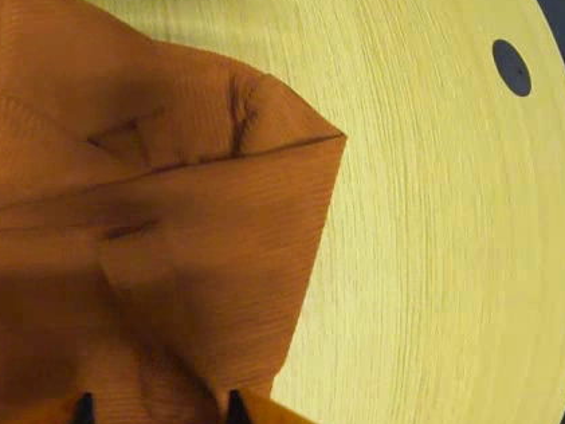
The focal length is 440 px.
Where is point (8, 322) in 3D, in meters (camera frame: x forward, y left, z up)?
(0.138, 0.105, -0.051)

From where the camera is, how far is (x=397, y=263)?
24.2cm

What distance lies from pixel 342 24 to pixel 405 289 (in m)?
0.178

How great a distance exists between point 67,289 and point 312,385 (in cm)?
14.1

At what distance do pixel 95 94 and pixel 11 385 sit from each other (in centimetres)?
14.4

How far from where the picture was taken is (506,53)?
1.050ft

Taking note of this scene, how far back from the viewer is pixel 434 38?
0.885ft

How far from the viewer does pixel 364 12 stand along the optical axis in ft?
0.793

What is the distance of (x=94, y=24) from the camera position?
0.155m

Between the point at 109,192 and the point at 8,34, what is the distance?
90 millimetres

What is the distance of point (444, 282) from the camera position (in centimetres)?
26.1

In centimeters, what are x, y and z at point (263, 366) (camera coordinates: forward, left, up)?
(18.8, 0.6, -8.1)

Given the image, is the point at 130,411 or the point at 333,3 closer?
the point at 130,411

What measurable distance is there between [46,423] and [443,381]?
25.3 centimetres

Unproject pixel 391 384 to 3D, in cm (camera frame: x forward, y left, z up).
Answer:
(24.2, -7.3, -11.8)

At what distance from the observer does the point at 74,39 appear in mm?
151

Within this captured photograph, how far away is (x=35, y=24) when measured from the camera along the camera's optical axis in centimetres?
14.1

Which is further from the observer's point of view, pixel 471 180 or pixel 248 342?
pixel 471 180

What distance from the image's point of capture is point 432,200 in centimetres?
25.6

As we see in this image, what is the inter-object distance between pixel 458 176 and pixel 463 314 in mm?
103

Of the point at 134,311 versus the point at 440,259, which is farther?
the point at 440,259
